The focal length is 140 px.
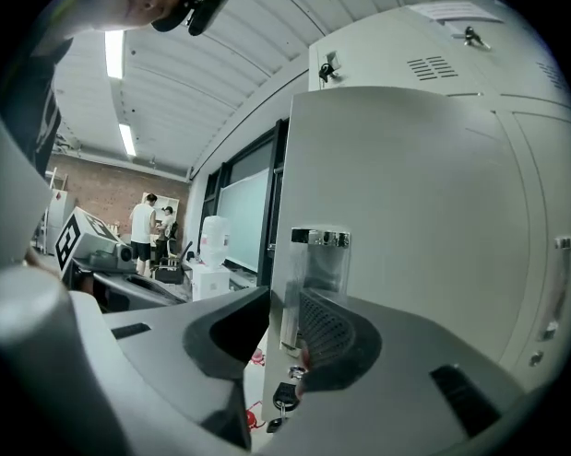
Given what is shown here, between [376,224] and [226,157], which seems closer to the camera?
[376,224]

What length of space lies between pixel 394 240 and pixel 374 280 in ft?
0.110

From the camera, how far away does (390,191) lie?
94 mm

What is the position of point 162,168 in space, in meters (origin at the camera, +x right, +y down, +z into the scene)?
(-3.517, -1.673, 2.994)

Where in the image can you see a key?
(285, 395)

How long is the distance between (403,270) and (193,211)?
3.896 m

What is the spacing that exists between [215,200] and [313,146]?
293.4 centimetres

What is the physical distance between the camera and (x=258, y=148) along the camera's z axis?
2.001m

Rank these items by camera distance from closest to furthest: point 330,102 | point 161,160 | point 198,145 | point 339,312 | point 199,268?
point 339,312 → point 330,102 → point 199,268 → point 198,145 → point 161,160

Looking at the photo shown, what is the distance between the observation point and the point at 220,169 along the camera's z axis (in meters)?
2.678

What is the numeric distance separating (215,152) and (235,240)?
1.804 meters

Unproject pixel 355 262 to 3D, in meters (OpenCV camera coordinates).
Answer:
(0.054, 0.027, 0.099)

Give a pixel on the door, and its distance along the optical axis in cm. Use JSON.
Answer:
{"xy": [407, 221], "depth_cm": 8.7}

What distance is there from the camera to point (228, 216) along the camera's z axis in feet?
7.421

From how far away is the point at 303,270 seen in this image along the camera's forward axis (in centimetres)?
10.8

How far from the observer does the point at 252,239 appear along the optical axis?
5.434 ft

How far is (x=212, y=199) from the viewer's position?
2953mm

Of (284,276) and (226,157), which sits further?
(226,157)

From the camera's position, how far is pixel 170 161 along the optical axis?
2.948m

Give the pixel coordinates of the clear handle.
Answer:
(317, 266)
